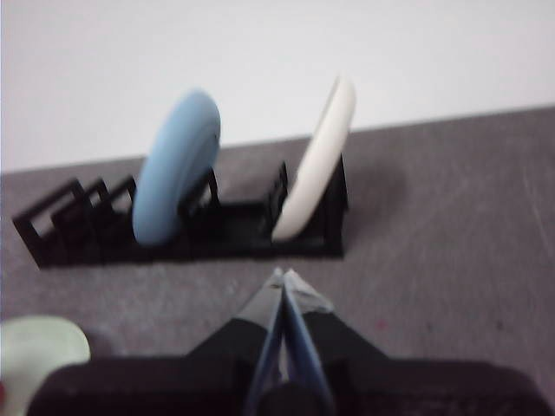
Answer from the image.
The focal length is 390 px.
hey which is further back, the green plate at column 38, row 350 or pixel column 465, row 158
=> pixel column 465, row 158
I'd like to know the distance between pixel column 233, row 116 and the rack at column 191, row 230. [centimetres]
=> 39.6cm
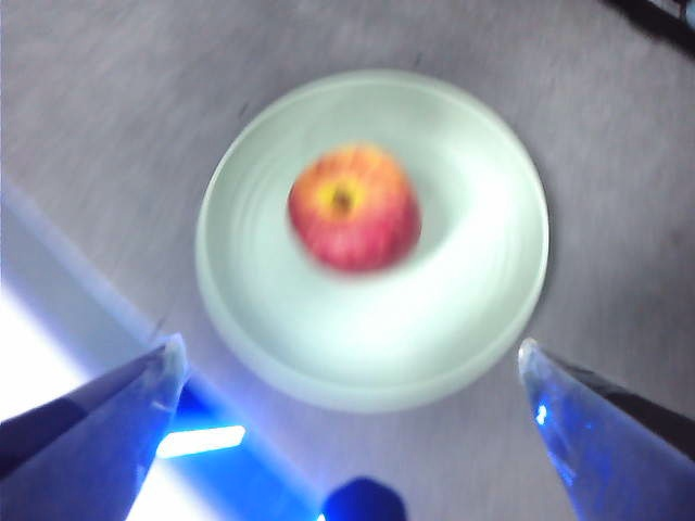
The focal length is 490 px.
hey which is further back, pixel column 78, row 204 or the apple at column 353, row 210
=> pixel column 78, row 204
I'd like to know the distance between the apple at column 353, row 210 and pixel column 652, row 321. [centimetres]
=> 18.3cm
